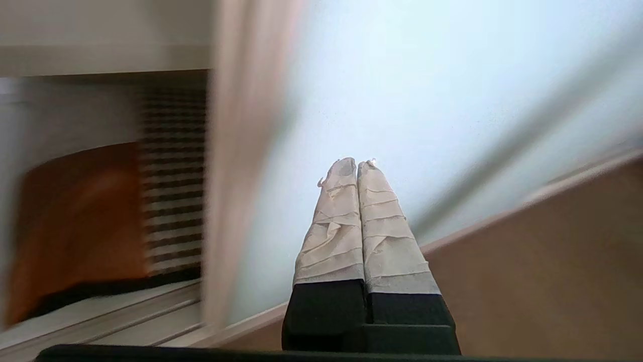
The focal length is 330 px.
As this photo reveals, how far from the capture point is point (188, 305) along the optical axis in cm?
56.9

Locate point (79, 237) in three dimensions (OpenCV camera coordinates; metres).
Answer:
(-0.357, 0.076, 0.477)

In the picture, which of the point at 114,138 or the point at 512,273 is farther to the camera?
the point at 512,273

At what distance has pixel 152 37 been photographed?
221 millimetres

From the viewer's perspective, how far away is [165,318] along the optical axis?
0.547 meters

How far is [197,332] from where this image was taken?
0.553 m

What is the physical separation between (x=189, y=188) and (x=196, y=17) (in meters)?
0.359

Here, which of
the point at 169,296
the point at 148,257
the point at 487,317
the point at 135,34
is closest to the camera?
the point at 135,34

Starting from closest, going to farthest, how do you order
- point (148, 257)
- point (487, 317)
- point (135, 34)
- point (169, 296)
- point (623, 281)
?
point (135, 34)
point (148, 257)
point (169, 296)
point (487, 317)
point (623, 281)

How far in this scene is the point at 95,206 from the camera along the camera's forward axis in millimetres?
495

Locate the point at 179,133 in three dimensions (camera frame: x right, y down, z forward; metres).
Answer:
(-0.267, -0.096, 0.612)

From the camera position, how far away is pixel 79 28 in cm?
20.5

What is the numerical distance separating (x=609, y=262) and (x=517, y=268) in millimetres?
398

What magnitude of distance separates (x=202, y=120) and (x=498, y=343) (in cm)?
84.5

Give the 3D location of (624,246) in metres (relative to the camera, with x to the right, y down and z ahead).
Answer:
(1.048, 0.213, 1.130)

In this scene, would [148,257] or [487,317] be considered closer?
[148,257]

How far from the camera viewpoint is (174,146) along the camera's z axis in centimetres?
59.2

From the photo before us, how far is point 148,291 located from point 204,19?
0.485 m

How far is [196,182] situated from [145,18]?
361 mm

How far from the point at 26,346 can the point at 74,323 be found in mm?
57

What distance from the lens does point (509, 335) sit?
2.647 ft

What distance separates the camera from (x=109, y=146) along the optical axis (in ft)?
1.861

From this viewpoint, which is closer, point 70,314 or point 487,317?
point 70,314
